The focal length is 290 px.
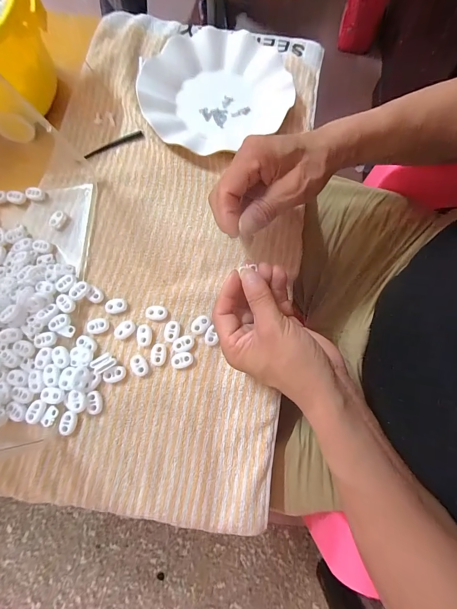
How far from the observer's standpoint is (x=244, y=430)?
11.37 inches

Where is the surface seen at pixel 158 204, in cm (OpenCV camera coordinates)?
(-8.1, -11.8, 35.2)

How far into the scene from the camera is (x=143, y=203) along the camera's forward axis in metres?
0.35

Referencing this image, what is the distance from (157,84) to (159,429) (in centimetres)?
41.0

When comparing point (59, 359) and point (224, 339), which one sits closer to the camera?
point (224, 339)

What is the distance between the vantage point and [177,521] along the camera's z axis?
27.5 centimetres

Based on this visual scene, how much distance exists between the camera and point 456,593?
0.630 ft

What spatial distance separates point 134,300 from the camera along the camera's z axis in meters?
0.32

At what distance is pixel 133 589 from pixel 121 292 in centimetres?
77.1

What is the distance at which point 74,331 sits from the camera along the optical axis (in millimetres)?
310

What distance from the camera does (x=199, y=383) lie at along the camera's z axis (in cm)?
30.2

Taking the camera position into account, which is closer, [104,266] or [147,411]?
[147,411]

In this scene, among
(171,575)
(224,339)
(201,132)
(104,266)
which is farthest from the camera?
(171,575)

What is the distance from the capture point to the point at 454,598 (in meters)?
0.19

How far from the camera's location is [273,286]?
0.28 meters

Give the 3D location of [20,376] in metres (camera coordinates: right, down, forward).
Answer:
(-0.206, 0.071, 0.301)

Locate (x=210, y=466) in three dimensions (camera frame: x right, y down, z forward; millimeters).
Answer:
(-17, 155, 284)

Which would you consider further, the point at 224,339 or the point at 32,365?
the point at 32,365

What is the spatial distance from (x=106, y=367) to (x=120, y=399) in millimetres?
35

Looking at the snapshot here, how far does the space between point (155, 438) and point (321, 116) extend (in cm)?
131.7

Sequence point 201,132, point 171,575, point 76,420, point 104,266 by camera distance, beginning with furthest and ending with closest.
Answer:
point 171,575 → point 201,132 → point 104,266 → point 76,420

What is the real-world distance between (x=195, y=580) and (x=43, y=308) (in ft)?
2.47

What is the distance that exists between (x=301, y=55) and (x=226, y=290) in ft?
1.20
